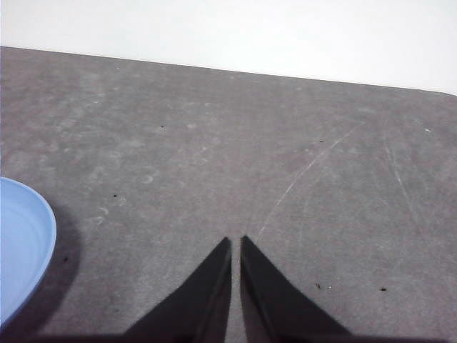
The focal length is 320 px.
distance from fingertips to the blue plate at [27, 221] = 21.9 cm
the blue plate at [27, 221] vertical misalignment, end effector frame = down 6.1 cm
